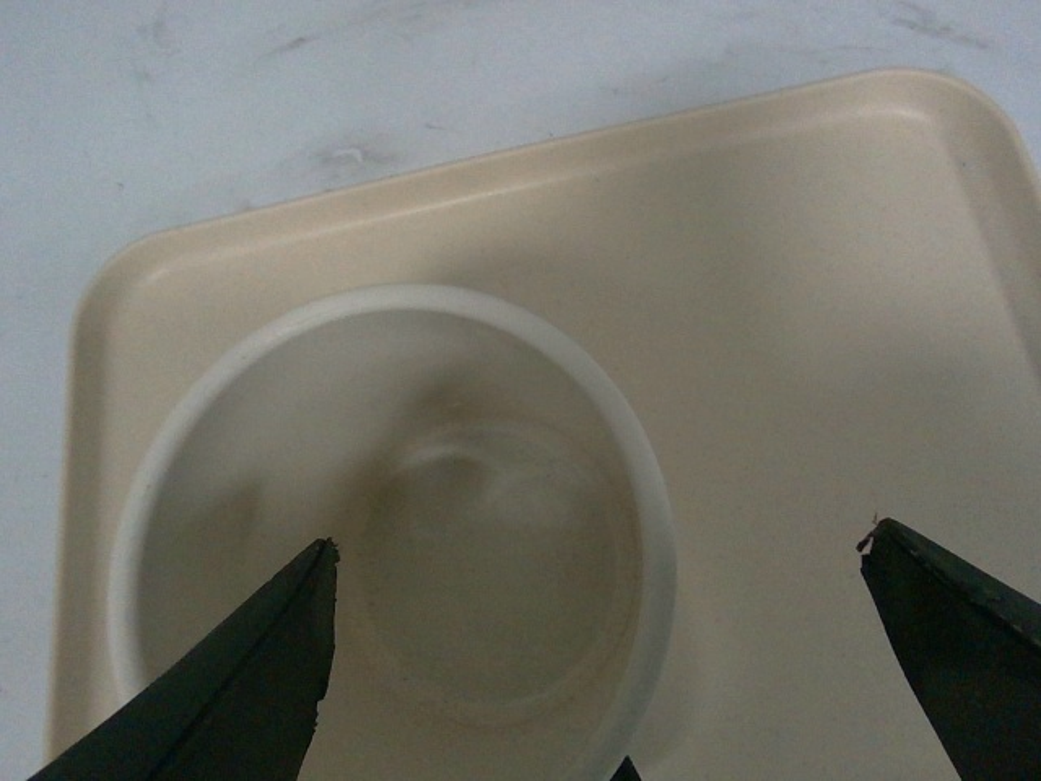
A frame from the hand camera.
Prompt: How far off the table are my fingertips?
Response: 3.3 in

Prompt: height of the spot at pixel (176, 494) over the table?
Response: 3.2 in

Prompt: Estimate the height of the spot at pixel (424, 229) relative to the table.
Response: 0.0 in

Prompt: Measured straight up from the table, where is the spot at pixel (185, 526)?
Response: 3.0 in

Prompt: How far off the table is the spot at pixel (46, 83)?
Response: 0.0 in

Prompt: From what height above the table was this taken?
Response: 7.4 in

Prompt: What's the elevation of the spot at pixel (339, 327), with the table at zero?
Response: 3.3 in

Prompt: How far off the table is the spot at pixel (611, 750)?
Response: 3.2 in

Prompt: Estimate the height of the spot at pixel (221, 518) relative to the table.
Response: 2.6 in

